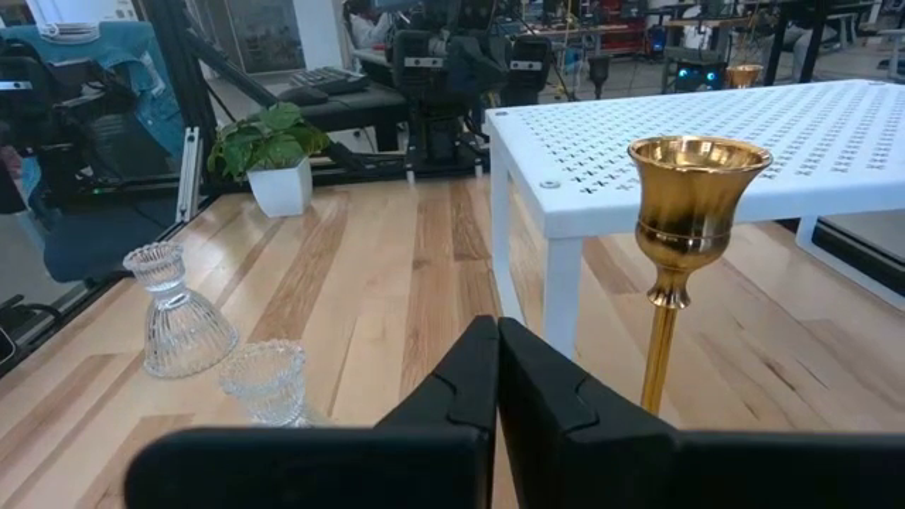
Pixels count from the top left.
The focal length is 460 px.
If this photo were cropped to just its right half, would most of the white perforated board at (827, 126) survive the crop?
yes
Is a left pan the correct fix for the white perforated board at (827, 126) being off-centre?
no
